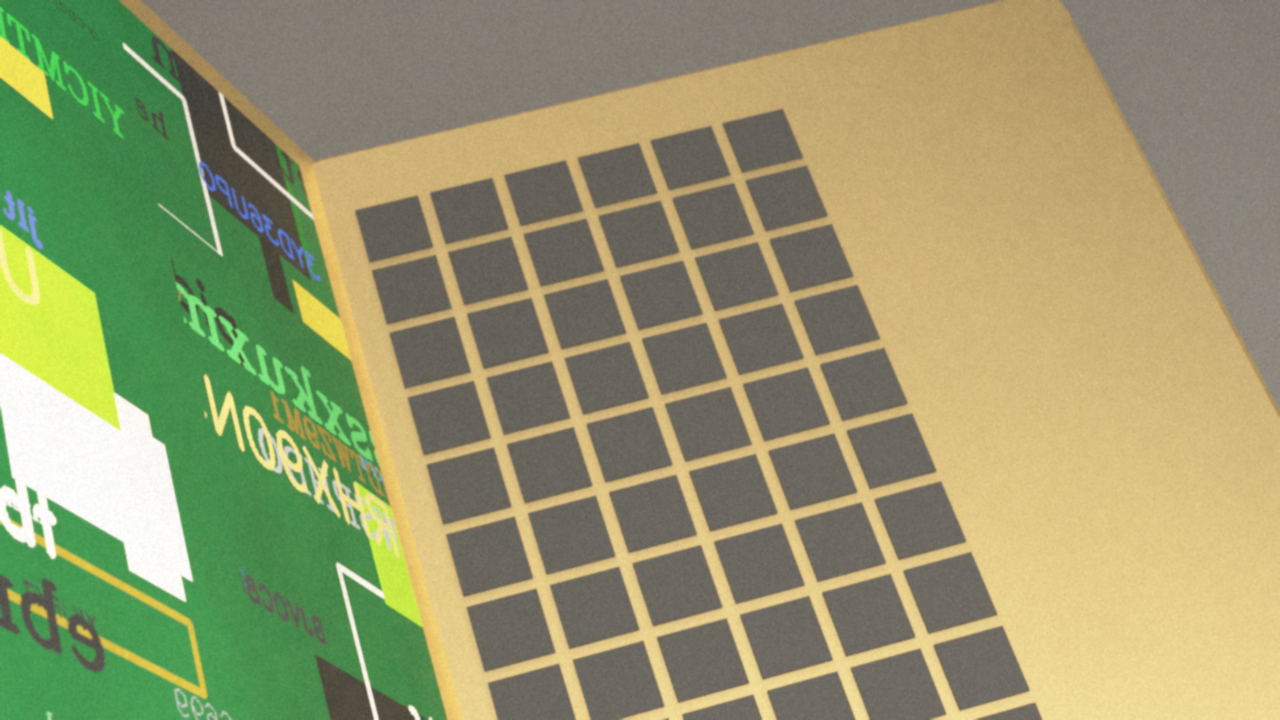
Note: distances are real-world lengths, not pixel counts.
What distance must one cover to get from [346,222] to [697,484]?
11.4 cm

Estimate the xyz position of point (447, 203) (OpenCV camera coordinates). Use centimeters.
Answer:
(-4.7, -3.9, 55.9)

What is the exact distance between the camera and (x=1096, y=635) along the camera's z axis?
49.3 centimetres

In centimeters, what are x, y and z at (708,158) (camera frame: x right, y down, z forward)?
(1.7, -5.0, 56.6)

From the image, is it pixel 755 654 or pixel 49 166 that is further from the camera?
pixel 755 654

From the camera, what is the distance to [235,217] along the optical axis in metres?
0.50

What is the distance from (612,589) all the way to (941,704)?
76 millimetres

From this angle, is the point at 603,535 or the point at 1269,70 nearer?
the point at 603,535

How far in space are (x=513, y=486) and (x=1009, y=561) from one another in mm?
113

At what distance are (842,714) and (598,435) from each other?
0.09 m

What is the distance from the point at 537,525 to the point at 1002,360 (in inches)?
4.60

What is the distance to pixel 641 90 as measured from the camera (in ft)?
1.90

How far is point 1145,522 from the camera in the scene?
1.668 feet

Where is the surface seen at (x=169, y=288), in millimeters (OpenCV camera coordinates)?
(-92, -14, 445)

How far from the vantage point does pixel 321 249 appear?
542 millimetres

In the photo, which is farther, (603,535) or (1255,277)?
(1255,277)

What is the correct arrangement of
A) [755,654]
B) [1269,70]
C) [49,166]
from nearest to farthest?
[49,166]
[755,654]
[1269,70]

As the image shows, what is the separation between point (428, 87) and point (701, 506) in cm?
15.2

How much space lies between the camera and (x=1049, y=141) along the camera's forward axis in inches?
22.39

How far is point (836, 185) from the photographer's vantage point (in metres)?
0.56

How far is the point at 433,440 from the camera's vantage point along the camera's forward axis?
0.52m

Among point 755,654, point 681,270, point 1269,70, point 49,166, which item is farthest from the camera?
point 1269,70

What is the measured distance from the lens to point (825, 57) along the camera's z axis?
585 millimetres
